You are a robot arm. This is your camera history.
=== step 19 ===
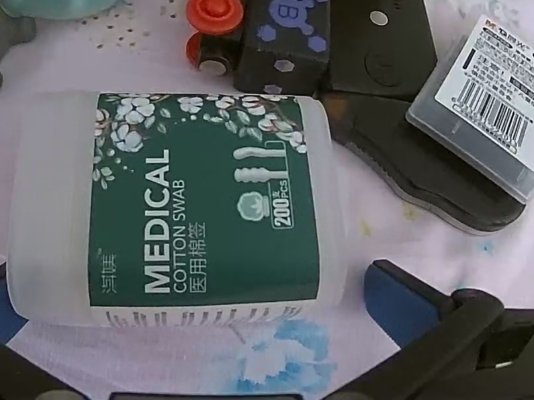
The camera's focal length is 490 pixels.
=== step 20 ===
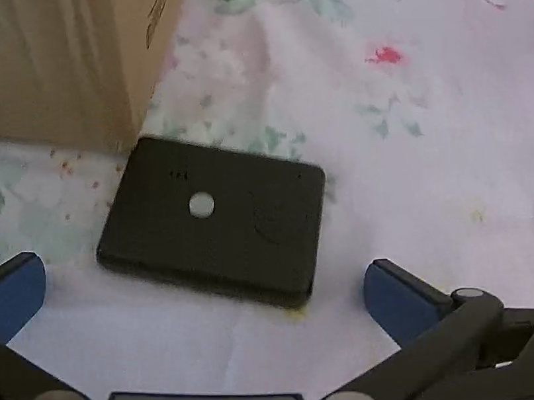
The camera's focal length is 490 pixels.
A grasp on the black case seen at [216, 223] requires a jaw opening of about 66 millimetres.
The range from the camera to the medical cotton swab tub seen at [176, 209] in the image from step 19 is 116 millimetres.
